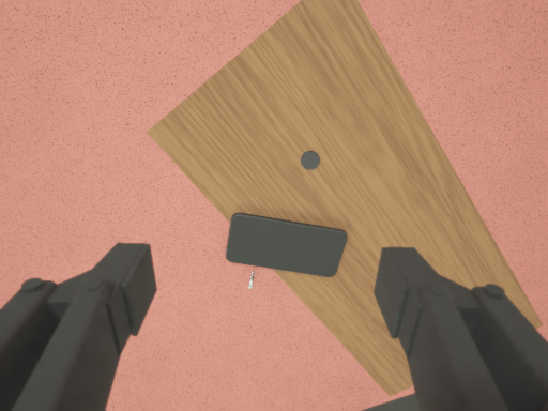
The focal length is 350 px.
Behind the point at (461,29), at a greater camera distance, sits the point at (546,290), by 13.5 cm.
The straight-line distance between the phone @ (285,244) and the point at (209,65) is 21.8 cm.
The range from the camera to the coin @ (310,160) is 39.3 cm.
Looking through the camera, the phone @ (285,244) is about 43.3 cm away.
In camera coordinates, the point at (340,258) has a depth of 44.3 cm.
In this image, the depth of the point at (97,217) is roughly 42.6 cm.
